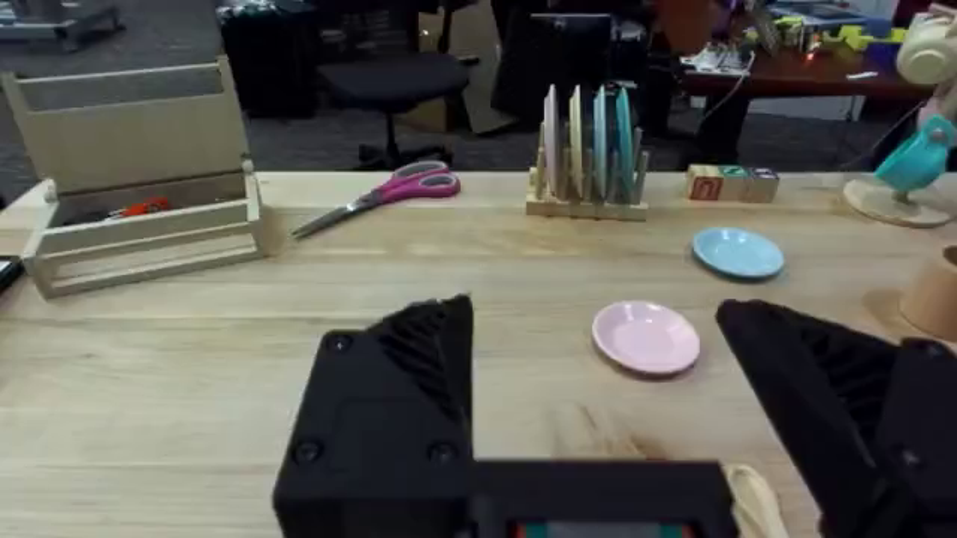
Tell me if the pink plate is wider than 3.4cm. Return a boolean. true
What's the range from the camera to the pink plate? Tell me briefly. Roughly 42cm.
